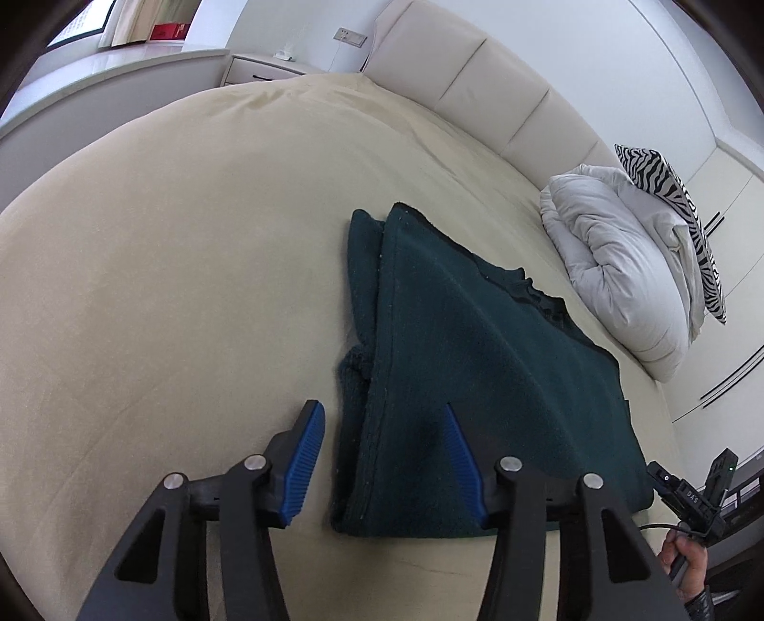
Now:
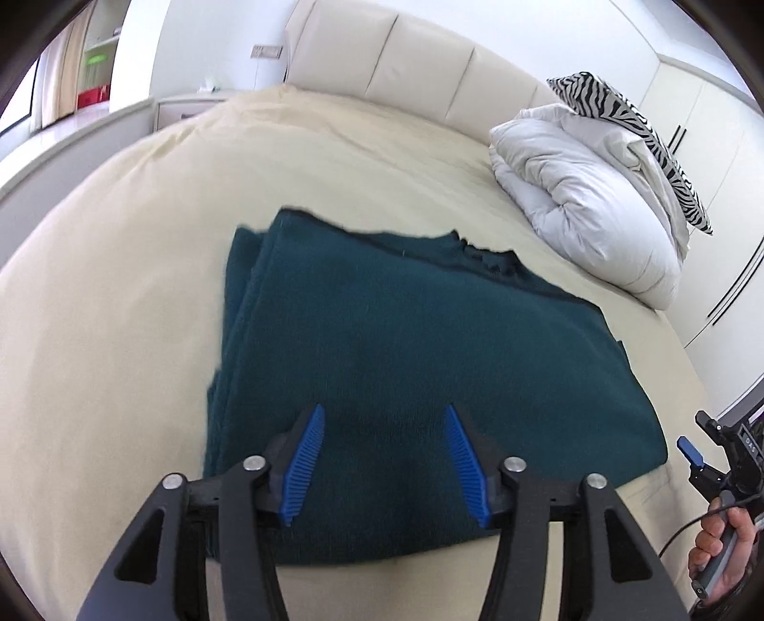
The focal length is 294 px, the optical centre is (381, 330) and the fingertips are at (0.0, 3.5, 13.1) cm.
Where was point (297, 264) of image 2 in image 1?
[420, 263]
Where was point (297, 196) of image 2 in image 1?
[398, 194]
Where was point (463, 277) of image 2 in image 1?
[529, 312]
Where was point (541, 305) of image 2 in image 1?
[578, 351]
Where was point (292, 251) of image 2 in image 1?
[413, 248]
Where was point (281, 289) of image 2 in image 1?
[411, 283]
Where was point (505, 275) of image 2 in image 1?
[554, 319]
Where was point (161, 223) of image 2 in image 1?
[271, 176]
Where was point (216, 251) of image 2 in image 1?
[332, 226]
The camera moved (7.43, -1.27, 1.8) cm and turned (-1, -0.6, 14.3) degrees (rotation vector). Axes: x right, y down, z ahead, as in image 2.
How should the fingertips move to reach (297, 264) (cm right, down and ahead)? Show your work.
Match in image 1: (420, 263)
Lens distortion: small
With the camera's turn undone = (420, 263) rotated by (1, 0.6, -14.3) degrees = (405, 250)
Shift in x = 405 − 297 = 108 px
Pixels from centre = 405 − 381 = 24 px
Depth = (focal length × move right − pixels from centre × move ahead) ÷ shift = (294 × 7.43 − 24 × 1.8) ÷ 108 = (2184.42 − 43.2) ÷ 108 = 2141.22 ÷ 108 = 19.8 cm
Right of the camera ≈ -5.9 cm
Down from the camera ≈ -4.7 cm
From the fingertips = (right, down, depth) − fingertips = (-5.9, -4.7, 19.8) − (0.0, 3.5, 13.1) = (-5.9, -8.2, 6.7) cm
Between the fingers? no
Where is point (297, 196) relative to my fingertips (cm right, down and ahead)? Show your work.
Match in image 1: (398, 194)
Lens distortion: too large to triangulate
Depth ≈ 28.7 cm
Right of the camera ≈ -9.2 cm
Down from the camera ≈ -14.6 cm
From the fingertips = (right, down, depth) − fingertips = (-9.2, -14.6, 28.7) − (0.0, 3.5, 13.1) = (-9.2, -18.1, 15.6) cm
Between the fingers? no
